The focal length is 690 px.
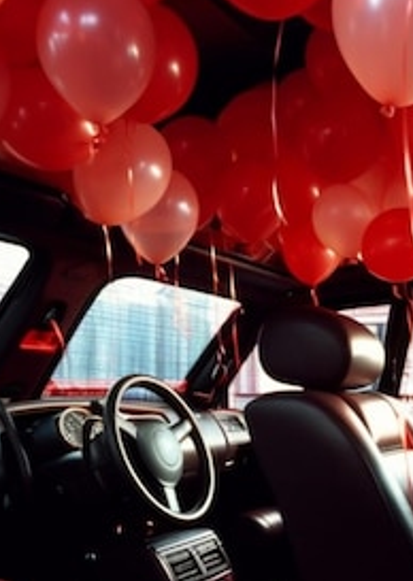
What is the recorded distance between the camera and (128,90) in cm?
163

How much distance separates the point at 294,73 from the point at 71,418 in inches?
55.3

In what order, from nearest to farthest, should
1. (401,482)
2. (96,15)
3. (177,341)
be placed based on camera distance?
(96,15) < (401,482) < (177,341)

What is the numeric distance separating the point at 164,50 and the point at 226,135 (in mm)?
600

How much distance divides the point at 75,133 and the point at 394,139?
96 centimetres

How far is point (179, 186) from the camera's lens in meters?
2.28

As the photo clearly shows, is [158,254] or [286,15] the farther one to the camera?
[158,254]

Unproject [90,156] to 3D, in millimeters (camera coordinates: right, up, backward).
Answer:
(-311, 358, -1979)

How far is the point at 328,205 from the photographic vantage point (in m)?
2.40

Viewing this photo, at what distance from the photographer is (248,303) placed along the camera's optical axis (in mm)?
3971

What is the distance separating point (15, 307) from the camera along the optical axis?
9.21ft

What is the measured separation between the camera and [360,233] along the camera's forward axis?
93.6 inches

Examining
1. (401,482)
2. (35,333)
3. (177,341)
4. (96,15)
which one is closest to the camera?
(96,15)

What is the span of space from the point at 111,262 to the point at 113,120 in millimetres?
1297

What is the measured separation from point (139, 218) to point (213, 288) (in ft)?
4.83

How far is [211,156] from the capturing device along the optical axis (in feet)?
7.86

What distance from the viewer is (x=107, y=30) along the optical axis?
1.55m

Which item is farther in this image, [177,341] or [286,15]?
[177,341]

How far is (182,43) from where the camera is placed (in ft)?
6.37

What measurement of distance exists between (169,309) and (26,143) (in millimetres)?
1897

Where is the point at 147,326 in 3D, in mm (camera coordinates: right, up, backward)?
(-295, -196, -3617)

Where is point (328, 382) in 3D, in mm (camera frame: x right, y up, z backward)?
(362, -272, -2006)

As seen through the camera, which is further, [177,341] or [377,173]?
[177,341]
